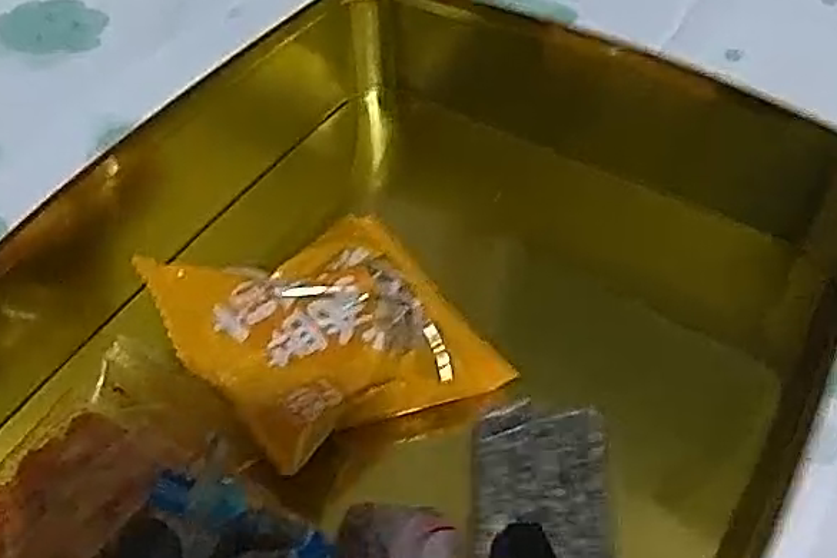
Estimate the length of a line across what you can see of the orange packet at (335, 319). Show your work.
Real span ≈ 6.7 cm
Endpoints: (191, 374), (436, 281)
Apparent span = √((436 − 191)² + (374 − 281)²) = 262 px
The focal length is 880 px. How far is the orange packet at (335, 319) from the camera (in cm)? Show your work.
Distance = focal length × real span / apparent span = 880 × 6.7 / 262 = 22.5 cm
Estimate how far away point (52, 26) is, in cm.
36.7
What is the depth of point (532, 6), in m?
0.341
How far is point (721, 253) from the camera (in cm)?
24.3
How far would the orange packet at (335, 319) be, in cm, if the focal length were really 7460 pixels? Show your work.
Distance = focal length × real span / apparent span = 7460 × 6.7 / 262 = 190.8 cm
